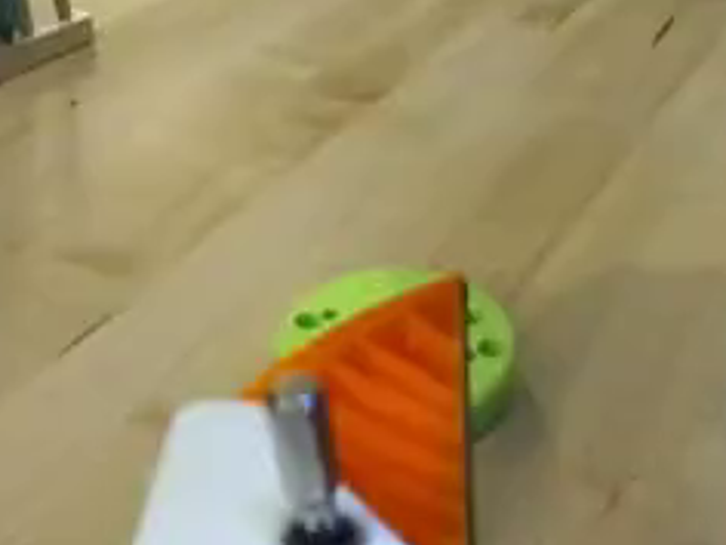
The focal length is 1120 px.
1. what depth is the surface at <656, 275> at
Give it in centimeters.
48 cm
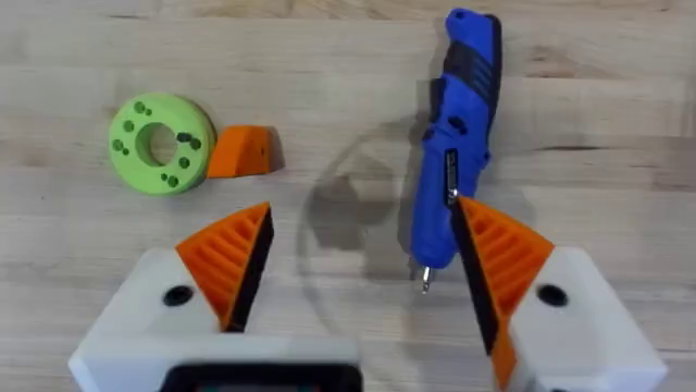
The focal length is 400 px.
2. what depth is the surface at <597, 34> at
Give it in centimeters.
33 cm
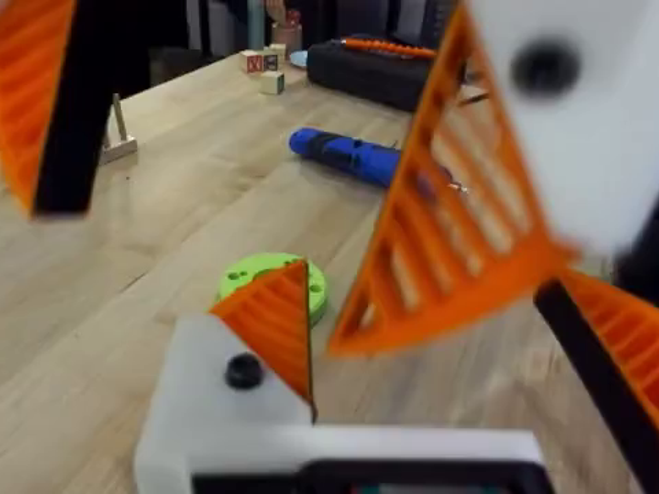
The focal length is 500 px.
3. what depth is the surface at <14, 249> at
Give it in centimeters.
45 cm
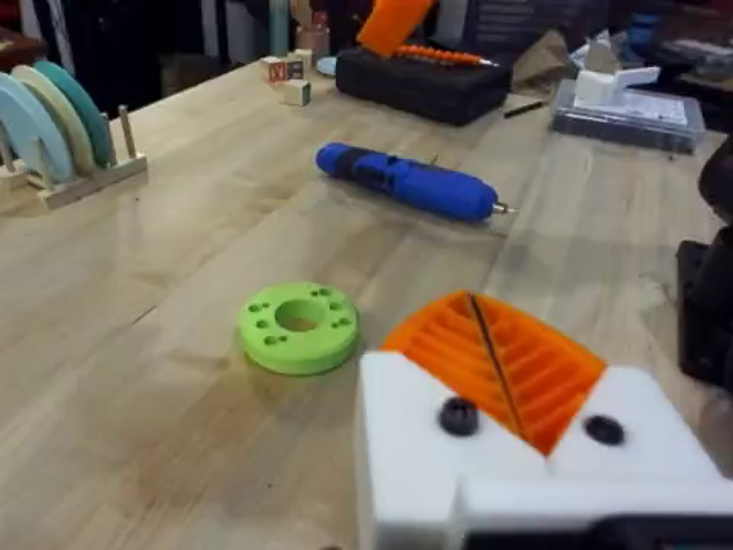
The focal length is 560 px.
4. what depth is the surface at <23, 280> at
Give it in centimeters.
45 cm
